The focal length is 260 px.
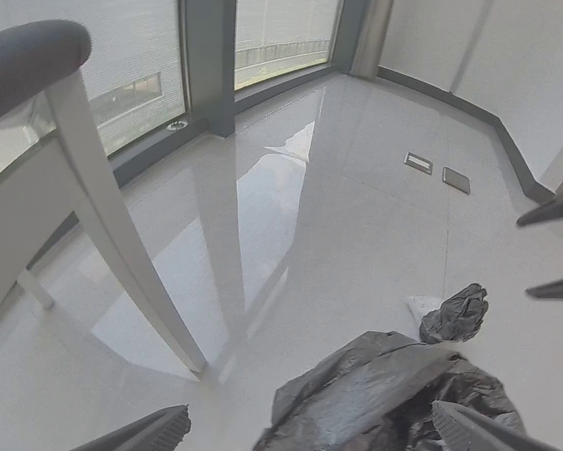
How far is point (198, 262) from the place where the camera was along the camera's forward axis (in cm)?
54.2

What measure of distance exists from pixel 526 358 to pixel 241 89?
4.616 ft

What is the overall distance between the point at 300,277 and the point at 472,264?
48.0cm

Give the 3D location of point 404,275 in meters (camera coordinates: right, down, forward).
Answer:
(0.281, 0.106, 0.553)

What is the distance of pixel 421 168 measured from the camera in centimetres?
92.7

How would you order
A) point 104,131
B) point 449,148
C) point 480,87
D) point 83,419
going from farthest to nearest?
point 480,87 → point 449,148 → point 104,131 → point 83,419

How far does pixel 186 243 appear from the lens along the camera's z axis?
1.894ft

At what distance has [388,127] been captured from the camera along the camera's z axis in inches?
46.49

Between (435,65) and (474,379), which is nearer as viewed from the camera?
(474,379)

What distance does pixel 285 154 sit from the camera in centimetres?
87.9

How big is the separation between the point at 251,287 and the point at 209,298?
85 millimetres

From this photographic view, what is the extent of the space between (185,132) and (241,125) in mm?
239

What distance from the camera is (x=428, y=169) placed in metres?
0.93

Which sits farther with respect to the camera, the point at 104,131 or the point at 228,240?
the point at 104,131

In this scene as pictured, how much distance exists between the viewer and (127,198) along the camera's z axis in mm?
677

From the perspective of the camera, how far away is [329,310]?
18.86 inches

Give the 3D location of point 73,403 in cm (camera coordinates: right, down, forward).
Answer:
(-36.4, 27.6, 31.2)

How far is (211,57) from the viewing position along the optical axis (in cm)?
75.9

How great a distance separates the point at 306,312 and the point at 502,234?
74.9cm

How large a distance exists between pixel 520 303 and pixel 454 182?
1.759 feet

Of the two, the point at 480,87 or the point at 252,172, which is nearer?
the point at 252,172

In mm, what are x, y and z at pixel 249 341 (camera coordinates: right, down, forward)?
(-59, 199, 426)

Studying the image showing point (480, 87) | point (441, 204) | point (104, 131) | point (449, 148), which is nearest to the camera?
point (104, 131)
